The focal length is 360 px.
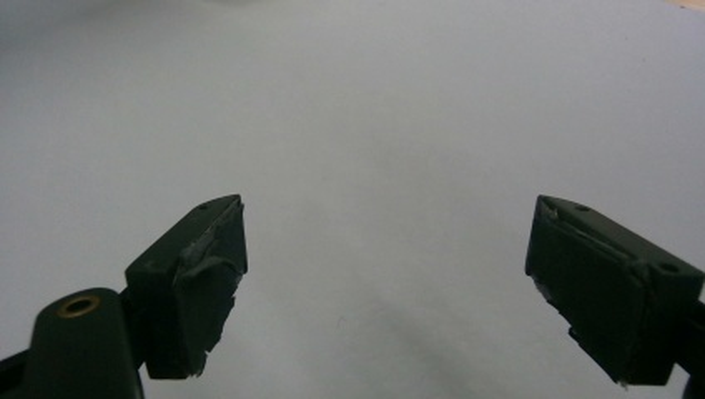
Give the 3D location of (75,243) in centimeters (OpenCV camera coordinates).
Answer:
(-14.2, 2.3, 18.5)

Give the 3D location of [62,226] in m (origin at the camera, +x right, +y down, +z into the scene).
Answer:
(-0.154, 0.015, 0.191)

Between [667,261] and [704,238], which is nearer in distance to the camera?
[667,261]

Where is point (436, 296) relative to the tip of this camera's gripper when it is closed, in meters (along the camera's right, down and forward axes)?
(0.029, 0.037, 0.049)

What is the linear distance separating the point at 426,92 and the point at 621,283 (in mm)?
194

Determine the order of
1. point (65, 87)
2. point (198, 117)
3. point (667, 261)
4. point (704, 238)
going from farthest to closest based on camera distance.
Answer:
point (65, 87), point (198, 117), point (704, 238), point (667, 261)

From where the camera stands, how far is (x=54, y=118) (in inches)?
9.44

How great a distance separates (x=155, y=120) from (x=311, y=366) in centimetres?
18.6

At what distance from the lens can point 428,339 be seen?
5.94 inches

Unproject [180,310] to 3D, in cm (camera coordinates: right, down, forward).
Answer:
(-3.2, 2.0, 6.6)

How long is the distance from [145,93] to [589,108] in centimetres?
29.5

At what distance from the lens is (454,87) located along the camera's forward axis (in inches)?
9.50

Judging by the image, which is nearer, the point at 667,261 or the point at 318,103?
the point at 667,261

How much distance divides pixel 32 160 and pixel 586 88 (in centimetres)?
35.3

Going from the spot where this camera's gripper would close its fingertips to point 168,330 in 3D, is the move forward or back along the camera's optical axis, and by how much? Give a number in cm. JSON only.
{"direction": "back", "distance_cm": 4.5}

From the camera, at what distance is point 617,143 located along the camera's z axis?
20.8cm

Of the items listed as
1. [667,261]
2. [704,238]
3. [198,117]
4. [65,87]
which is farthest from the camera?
[65,87]

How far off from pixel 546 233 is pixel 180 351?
0.272ft

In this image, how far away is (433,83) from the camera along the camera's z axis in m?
0.244

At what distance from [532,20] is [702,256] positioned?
0.207 meters

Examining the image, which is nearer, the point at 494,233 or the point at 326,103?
the point at 494,233

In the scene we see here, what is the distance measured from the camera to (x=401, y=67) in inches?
10.08

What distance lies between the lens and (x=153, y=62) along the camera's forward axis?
10.70 inches

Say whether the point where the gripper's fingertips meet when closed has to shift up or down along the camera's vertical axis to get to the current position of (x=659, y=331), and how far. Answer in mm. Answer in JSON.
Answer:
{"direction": "down", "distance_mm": 16}

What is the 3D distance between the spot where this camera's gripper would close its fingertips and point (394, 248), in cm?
6.6

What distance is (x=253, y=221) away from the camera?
187 mm

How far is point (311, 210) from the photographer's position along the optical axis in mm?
190
